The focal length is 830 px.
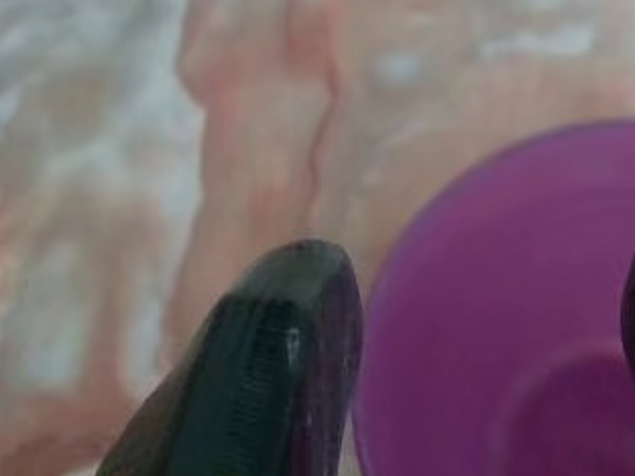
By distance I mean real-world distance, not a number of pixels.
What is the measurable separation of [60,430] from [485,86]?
13.8 cm

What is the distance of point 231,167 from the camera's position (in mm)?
228

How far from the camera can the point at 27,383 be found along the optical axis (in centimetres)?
21.9

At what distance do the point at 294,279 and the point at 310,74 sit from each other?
6.34 inches

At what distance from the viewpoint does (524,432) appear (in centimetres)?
14.9

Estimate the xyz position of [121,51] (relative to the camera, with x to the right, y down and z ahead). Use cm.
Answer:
(-6.0, -5.8, 26.2)

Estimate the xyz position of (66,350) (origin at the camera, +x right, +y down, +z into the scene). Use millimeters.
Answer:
(-63, 29, 219)

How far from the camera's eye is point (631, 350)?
0.101 metres

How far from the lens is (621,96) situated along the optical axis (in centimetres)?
20.1

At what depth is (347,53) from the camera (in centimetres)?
23.4

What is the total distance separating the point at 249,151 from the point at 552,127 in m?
0.082

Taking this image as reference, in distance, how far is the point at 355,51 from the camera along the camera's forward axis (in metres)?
0.233

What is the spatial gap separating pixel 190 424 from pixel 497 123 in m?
0.160

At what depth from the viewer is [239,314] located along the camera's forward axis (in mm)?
76

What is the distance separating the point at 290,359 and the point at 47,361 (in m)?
0.165

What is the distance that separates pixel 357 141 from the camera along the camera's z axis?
0.219 meters

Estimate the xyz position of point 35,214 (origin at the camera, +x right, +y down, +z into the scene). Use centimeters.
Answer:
(-7.9, -0.7, 24.3)

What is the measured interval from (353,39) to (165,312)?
0.303ft
